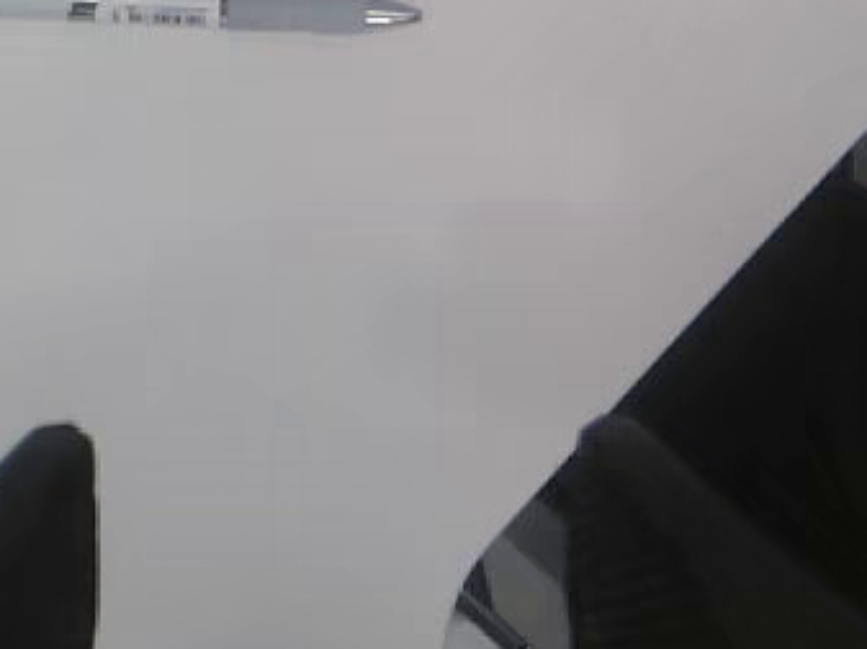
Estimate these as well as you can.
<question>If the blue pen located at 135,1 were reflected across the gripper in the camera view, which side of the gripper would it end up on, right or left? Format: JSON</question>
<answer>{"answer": "right"}</answer>
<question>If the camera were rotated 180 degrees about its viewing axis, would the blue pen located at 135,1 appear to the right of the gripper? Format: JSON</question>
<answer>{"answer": "yes"}</answer>
